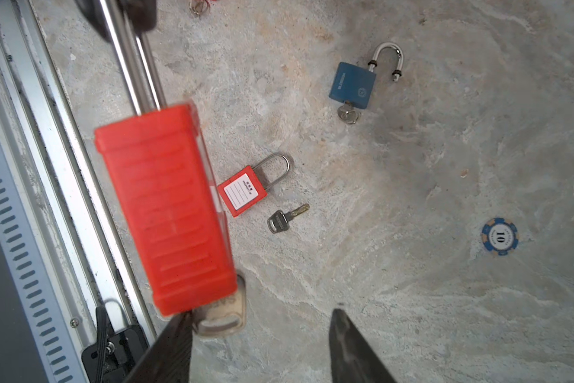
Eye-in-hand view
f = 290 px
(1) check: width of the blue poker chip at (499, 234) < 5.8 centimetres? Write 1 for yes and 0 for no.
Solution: 1
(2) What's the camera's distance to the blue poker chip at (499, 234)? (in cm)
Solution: 33.7 centimetres.
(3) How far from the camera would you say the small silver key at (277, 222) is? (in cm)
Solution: About 34.6 centimetres.
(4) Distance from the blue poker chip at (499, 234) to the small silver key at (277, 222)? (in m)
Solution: ~0.257 metres
